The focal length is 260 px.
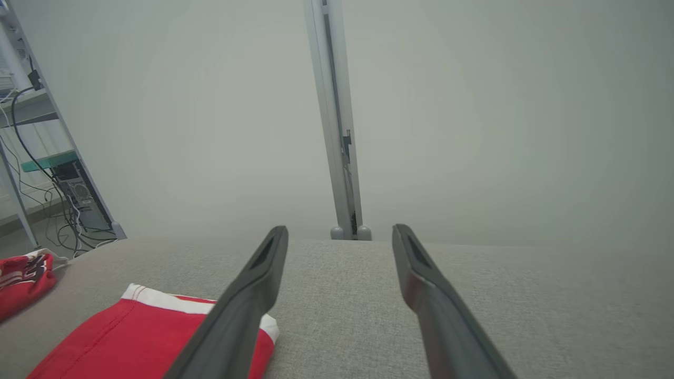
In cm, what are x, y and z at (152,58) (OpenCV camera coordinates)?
(-48.5, -40.1, 67.4)

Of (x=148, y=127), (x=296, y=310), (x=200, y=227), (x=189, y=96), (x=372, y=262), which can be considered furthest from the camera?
(x=200, y=227)

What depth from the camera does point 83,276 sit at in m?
0.421

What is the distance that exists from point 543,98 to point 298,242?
518 mm

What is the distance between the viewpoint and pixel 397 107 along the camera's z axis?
56.0 cm

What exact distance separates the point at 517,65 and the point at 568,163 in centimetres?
21.8

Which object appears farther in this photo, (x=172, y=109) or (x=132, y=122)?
(x=132, y=122)

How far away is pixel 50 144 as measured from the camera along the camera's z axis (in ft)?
7.661

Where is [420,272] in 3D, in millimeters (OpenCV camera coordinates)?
(27, 20, 81)

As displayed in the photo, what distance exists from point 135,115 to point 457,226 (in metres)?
0.969

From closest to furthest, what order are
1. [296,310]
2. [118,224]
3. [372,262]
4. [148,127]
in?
[296,310] < [372,262] < [148,127] < [118,224]

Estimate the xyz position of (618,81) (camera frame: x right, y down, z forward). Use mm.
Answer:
(486, -220, 420)

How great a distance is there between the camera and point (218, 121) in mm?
698

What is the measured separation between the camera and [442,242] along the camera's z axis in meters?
0.661

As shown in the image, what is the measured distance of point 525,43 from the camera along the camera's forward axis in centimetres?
44.5

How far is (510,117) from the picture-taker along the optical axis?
1.640 ft

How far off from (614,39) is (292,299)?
647 millimetres

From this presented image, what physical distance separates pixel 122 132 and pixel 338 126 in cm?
71.7

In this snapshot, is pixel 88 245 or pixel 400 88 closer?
pixel 400 88

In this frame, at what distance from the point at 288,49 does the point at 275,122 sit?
0.540ft

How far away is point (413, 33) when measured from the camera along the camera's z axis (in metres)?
0.493

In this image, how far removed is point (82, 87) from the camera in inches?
31.13

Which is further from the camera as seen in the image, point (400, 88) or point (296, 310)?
point (400, 88)
